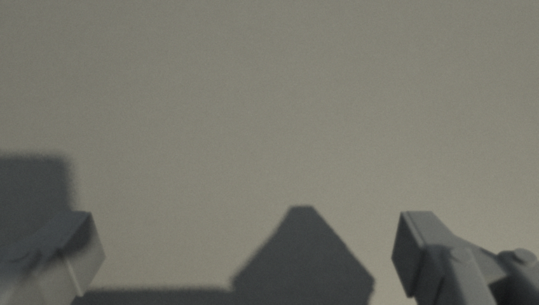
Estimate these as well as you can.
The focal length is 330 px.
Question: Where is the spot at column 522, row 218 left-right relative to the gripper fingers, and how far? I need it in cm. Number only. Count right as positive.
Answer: 11.5

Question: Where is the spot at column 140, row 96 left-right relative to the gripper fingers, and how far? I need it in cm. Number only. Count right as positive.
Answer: -6.0

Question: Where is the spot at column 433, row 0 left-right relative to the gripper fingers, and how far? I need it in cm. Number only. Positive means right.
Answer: 11.6

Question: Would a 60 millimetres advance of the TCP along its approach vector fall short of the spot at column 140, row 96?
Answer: yes

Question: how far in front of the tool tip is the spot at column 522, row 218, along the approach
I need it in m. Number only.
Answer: 0.034

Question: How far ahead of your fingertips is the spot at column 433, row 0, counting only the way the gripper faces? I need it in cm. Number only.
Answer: 17.1

